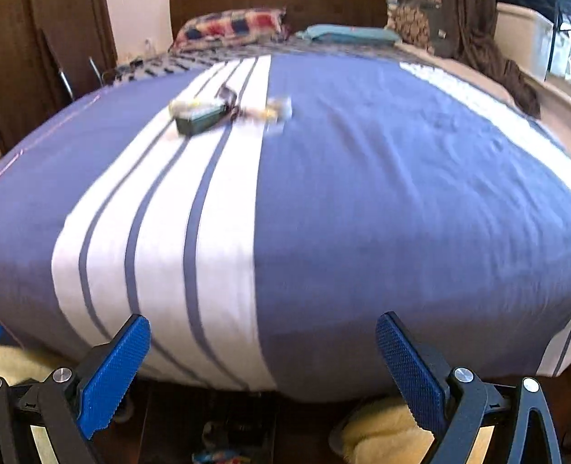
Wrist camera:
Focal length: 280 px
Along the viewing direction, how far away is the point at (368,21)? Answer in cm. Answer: 145.2 cm
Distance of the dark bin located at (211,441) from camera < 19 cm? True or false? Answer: false
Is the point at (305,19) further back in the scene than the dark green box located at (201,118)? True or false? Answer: true
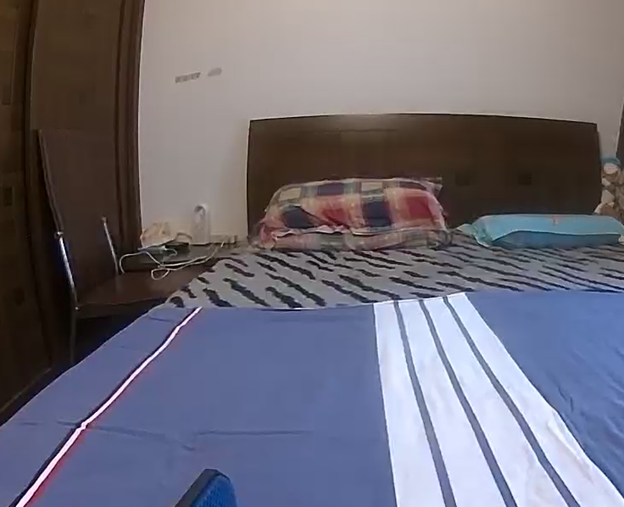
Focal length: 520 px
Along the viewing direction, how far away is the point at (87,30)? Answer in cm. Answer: 182.5 cm
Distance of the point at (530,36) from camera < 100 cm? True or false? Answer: false
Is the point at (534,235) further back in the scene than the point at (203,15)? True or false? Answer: false
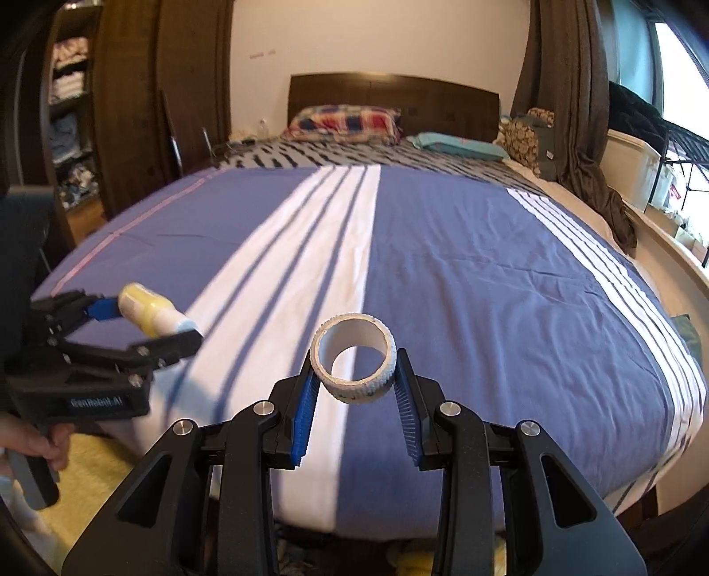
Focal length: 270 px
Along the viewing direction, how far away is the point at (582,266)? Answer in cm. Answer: 40.9 cm
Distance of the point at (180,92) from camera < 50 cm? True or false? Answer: false
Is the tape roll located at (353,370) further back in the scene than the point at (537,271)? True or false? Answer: false
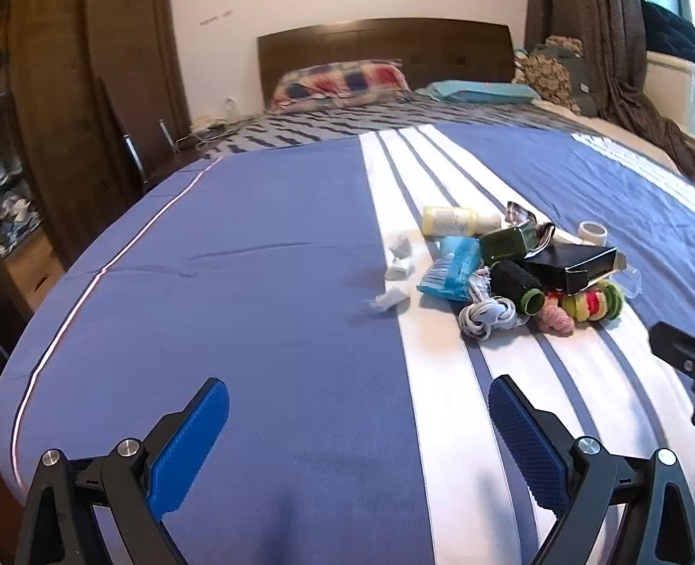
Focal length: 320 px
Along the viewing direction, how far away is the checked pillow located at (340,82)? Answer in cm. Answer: 127.0 cm
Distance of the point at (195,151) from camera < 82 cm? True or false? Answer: false
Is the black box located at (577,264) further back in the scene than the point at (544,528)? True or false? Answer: true
